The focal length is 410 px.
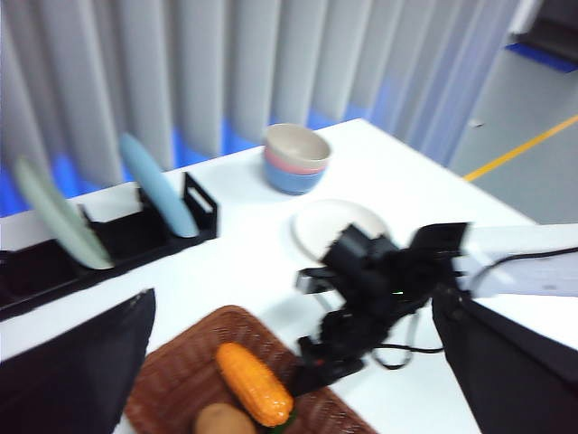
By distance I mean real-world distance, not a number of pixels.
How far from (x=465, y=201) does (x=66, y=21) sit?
917mm

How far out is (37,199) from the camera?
52.6 centimetres

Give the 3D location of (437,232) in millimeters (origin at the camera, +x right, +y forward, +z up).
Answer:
(149, 431, -16)

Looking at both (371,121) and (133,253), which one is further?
(371,121)

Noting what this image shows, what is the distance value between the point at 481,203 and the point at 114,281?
0.863m

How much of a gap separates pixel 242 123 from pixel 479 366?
98.1 cm

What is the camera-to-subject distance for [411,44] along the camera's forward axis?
1213 millimetres

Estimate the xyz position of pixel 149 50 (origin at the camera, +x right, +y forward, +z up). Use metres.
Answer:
(-0.267, 0.752, 0.306)

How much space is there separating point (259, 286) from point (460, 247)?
0.391 meters

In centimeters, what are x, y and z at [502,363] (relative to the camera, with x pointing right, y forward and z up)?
(4.8, 9.7, -3.4)

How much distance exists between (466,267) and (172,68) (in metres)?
0.690

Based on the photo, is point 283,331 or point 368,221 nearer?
point 283,331

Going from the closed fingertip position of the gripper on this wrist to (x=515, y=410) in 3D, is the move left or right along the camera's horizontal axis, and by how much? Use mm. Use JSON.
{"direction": "right", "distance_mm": 49}

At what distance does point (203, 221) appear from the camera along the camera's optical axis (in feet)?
2.525

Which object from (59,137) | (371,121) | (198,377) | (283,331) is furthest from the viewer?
(371,121)

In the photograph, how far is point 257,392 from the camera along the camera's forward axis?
497 mm

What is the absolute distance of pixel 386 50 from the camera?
1.154 meters

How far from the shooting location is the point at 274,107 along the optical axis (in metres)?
1.081

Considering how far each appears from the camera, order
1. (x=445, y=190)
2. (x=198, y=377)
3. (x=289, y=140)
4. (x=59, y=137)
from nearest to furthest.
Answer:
(x=198, y=377)
(x=59, y=137)
(x=289, y=140)
(x=445, y=190)

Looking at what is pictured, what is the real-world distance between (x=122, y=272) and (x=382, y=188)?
623 millimetres

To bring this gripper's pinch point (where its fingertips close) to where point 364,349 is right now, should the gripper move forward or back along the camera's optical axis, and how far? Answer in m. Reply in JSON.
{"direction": "forward", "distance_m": 0.333}

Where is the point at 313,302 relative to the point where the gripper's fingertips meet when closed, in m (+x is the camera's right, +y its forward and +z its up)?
(0.031, 0.569, -0.118)

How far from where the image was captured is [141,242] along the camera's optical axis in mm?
715

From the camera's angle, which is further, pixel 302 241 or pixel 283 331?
pixel 302 241

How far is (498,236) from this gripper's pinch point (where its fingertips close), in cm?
34.3

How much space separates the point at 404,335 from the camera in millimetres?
674

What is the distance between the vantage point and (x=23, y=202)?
762 millimetres
